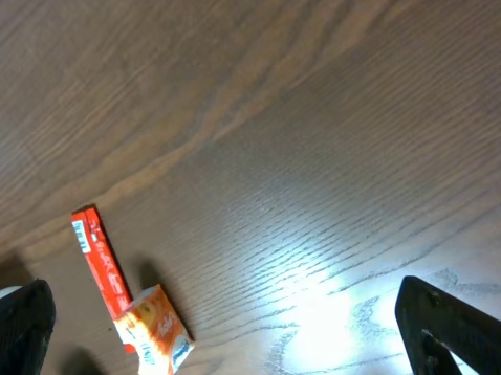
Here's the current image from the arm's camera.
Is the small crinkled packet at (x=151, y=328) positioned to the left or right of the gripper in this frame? left
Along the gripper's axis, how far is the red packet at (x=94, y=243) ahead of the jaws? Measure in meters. ~0.210 m
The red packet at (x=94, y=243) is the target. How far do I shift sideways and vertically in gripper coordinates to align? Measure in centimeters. left: 12.5 cm; down: 12.2 cm
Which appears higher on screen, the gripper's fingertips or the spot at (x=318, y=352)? the gripper's fingertips
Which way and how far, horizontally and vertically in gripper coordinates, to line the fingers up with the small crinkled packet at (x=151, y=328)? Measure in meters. left: 0.060 m; down: 0.166 m
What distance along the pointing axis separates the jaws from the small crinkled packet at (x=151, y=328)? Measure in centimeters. ~14.5 cm
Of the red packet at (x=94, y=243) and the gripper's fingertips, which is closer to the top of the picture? the red packet at (x=94, y=243)
